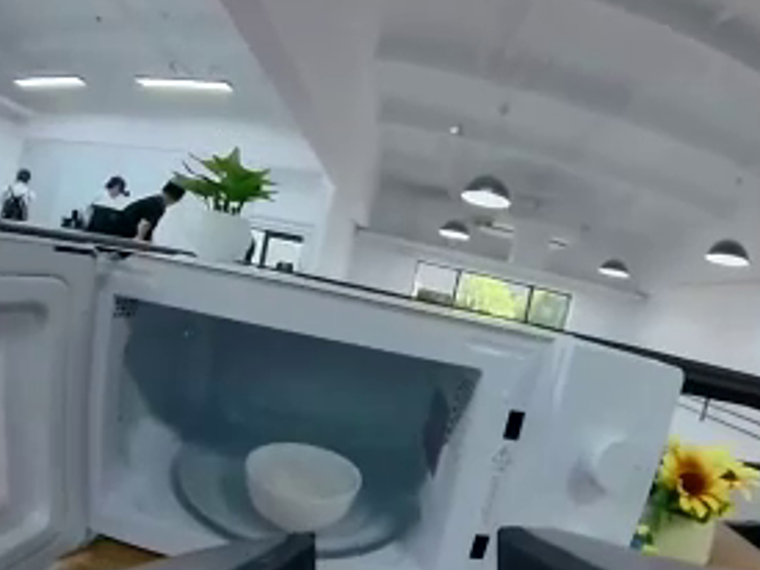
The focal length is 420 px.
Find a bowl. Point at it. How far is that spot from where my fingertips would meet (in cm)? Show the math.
Where the fingertips would meet: pixel (434, 531), depth ≈ 11.0 cm
Bowl: pixel (302, 485), depth ≈ 34.4 cm
Ahead = object depth - fingertip depth = 34.4 - 11.0 = 23.4 cm
Right of the fingertips ≈ -9.7 cm
Down from the fingertips ≈ 7.3 cm
Straight-line distance = sqrt(ahead^2 + right^2 + down^2) = sqrt(23.4^2 + (-9.7)^2 + 7.3^2) = 26.4 cm
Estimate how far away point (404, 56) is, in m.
3.910
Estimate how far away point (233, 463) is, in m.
0.422
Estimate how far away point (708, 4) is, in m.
2.235
